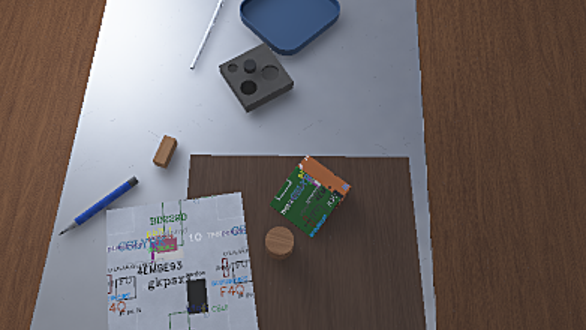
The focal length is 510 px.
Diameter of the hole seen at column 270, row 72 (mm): 31
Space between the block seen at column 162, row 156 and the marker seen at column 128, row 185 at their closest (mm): 36
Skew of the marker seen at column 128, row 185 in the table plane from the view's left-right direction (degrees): 41
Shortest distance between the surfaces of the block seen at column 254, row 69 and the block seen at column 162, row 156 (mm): 125
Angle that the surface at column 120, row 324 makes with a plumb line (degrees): 90
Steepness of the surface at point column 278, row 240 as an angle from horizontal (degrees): 0
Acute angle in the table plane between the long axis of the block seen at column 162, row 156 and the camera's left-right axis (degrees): 72
